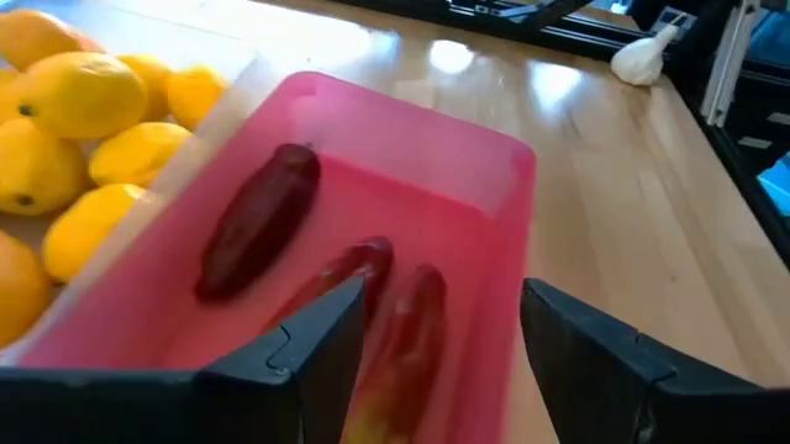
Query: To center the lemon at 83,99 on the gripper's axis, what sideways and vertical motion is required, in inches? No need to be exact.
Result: left by 8 in, up by 2 in
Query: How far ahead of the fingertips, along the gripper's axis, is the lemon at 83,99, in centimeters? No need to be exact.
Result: 14 cm
